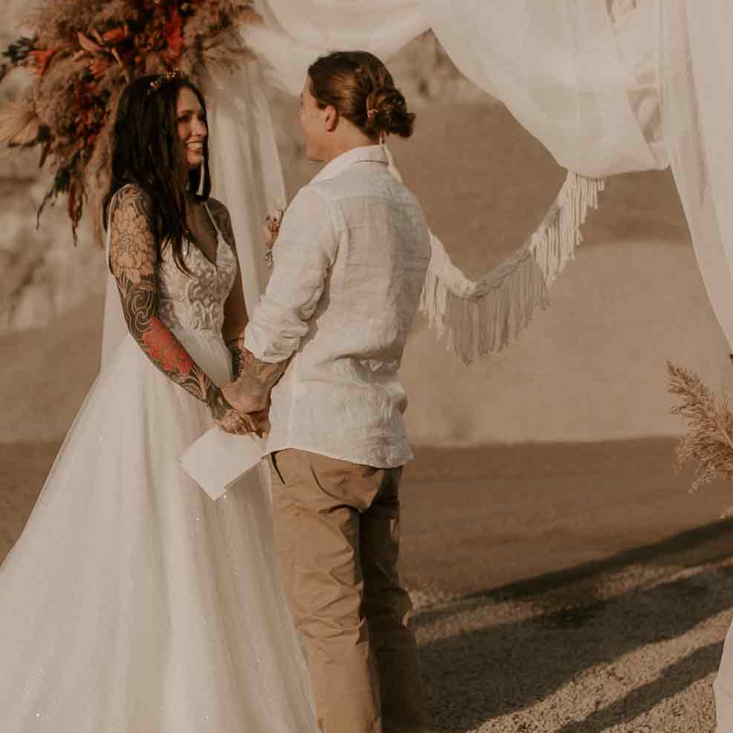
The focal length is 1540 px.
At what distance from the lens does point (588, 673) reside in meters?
5.74

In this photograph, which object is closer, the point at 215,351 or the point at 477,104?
the point at 215,351

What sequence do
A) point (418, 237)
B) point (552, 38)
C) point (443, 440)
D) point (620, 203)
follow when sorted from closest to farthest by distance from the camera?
point (418, 237)
point (552, 38)
point (443, 440)
point (620, 203)

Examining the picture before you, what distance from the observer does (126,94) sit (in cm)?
419

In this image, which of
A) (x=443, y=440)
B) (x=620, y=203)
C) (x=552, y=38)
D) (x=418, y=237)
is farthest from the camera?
(x=620, y=203)

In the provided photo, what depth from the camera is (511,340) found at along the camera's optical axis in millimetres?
4702

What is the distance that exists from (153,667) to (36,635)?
0.34 meters

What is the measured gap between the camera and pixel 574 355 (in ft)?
50.1

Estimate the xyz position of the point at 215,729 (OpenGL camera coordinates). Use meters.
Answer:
(-0.41, -0.99, -4.16)

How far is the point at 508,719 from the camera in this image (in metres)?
5.11

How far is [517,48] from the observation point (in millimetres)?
4501

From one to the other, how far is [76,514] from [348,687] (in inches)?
41.8

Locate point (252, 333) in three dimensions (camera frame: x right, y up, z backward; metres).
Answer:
(-0.27, 0.08, -3.66)

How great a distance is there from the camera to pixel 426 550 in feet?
28.5

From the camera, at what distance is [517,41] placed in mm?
4507

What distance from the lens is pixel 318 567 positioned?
3.67m

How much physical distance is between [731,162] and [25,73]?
15073 millimetres

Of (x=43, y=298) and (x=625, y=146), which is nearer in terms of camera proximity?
(x=625, y=146)

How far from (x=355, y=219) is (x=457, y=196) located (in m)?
14.9

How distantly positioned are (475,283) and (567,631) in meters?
2.27

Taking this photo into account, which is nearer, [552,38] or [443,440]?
[552,38]

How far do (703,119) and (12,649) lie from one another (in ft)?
7.83

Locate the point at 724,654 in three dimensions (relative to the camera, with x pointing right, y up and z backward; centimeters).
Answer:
(98, -79, -411)
